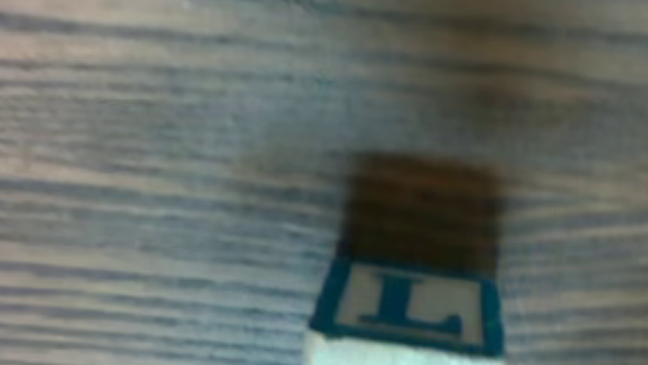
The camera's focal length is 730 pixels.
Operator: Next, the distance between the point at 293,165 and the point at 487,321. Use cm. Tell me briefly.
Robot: Straight line: 4.3 cm.
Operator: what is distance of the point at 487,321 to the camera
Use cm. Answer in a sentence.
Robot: That's 11.4 cm.
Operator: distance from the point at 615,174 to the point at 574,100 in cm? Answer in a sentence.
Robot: I get 1.5 cm.
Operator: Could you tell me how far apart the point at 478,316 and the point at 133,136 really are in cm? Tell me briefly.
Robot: 6.7 cm
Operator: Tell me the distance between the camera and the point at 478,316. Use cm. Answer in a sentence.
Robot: That's 11.5 cm.
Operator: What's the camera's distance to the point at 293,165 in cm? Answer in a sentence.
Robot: It's about 13.0 cm away.
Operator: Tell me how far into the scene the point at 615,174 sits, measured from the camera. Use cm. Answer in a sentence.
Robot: It's 12.2 cm away.
